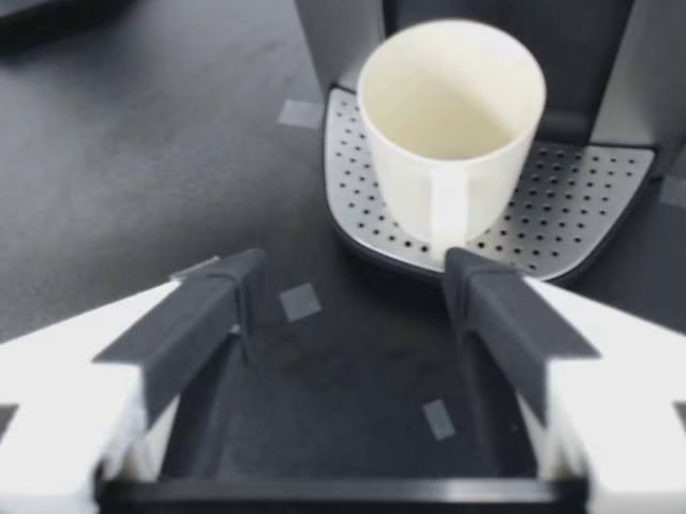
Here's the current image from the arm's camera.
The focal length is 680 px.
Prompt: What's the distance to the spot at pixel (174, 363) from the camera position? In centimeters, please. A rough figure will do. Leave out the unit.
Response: 8

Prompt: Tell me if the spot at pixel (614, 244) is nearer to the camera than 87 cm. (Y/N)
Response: Y

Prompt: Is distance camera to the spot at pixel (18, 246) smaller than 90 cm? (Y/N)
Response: Y

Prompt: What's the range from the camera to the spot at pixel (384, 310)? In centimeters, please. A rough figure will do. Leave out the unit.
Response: 37

